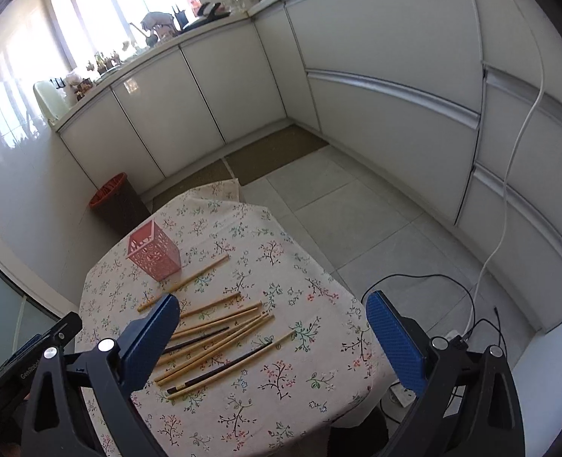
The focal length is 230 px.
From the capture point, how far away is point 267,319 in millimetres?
330

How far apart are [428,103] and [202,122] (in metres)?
1.092

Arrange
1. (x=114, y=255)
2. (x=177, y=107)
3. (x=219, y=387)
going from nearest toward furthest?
(x=219, y=387), (x=114, y=255), (x=177, y=107)

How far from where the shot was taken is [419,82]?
384mm

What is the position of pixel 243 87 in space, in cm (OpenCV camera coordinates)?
(-19.6, -76.2, 108.5)

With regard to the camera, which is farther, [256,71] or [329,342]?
[256,71]

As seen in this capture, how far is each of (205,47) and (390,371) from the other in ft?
4.467

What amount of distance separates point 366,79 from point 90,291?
40.23 inches

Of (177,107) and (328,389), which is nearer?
(328,389)

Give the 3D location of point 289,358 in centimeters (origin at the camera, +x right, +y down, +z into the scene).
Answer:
(1.2, 17.8, 28.2)

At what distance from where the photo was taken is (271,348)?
0.983 feet

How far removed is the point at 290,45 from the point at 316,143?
52.8cm

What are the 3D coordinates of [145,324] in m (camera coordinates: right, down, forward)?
(-0.056, 0.040, 0.079)

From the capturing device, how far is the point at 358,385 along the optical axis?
0.231 metres

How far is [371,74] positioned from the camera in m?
0.512

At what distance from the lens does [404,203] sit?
0.735 m

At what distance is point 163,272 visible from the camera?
0.436m

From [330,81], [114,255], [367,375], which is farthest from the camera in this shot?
[330,81]

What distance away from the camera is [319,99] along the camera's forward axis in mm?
860

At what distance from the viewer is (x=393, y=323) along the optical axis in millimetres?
84

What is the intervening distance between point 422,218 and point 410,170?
0.573 feet

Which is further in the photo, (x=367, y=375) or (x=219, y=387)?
(x=219, y=387)

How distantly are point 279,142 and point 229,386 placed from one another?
48.00 inches
